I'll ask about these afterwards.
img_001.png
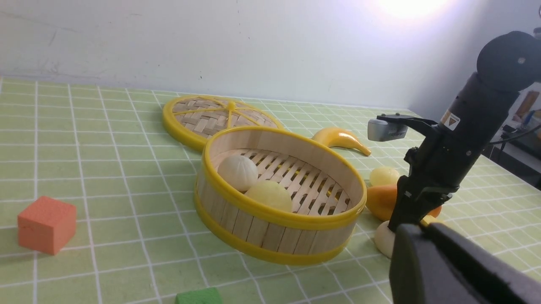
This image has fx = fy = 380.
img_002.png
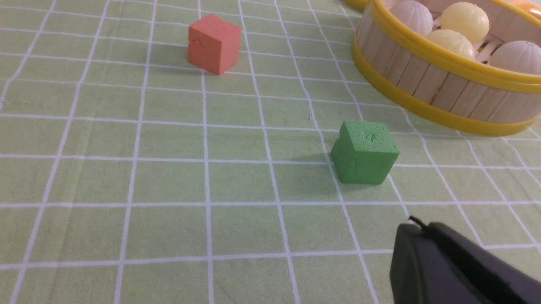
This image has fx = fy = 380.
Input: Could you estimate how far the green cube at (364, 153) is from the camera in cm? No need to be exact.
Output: 26 cm
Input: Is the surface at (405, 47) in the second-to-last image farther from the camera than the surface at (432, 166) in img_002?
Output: Yes
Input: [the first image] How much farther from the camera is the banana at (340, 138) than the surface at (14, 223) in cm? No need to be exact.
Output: 37 cm
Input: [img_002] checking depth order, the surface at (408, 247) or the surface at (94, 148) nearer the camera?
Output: The surface at (408, 247)
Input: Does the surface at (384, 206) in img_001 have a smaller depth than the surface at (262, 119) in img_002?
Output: No
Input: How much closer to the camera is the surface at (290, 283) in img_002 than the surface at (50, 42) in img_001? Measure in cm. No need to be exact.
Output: 42 cm
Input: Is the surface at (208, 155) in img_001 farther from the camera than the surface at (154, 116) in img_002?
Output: Yes
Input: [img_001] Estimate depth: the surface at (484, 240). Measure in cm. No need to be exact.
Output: 62 cm
